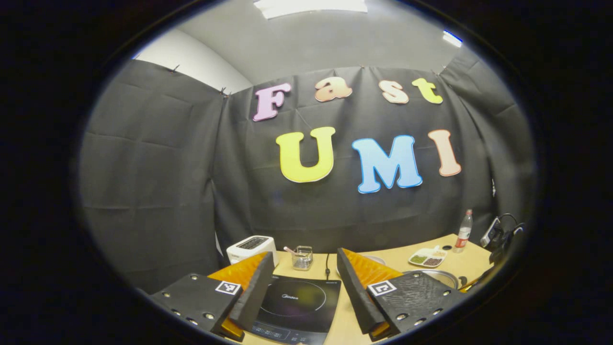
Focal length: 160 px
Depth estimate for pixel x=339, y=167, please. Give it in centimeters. Maybe 80.0 cm.
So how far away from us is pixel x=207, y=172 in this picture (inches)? I'd say 36.0 in.
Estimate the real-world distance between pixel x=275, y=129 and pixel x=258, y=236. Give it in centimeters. About 71.9 cm.
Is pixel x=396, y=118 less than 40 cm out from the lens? No.
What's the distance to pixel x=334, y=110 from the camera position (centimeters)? The depth is 85.3 cm.
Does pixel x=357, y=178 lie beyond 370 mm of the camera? Yes.
